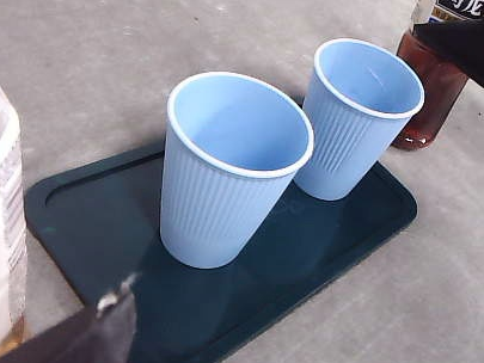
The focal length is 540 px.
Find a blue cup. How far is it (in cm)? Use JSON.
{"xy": [238, 136], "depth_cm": 36.4}
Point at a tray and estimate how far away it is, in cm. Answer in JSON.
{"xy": [92, 214], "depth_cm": 36.3}
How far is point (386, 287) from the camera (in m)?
0.413
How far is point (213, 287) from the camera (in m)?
0.358
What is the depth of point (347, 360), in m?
0.360
